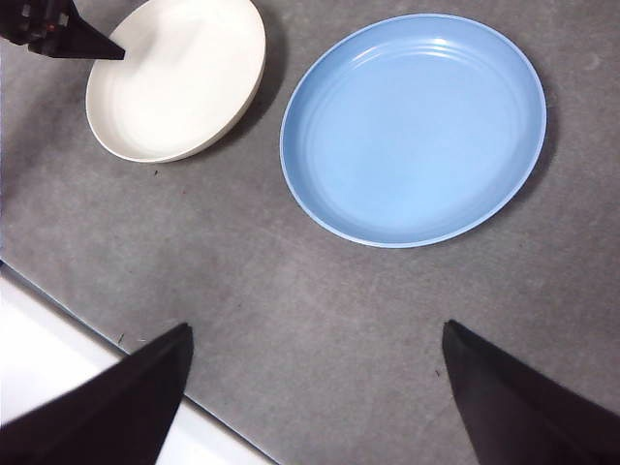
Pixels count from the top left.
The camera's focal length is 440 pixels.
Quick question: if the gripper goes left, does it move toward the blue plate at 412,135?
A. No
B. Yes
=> A. No
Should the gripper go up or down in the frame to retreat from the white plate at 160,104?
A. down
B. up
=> A. down
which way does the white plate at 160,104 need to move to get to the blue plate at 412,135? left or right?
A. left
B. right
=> B. right
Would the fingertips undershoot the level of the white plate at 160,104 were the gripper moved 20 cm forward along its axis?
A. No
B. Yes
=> B. Yes
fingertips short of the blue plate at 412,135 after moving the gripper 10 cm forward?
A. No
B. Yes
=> B. Yes
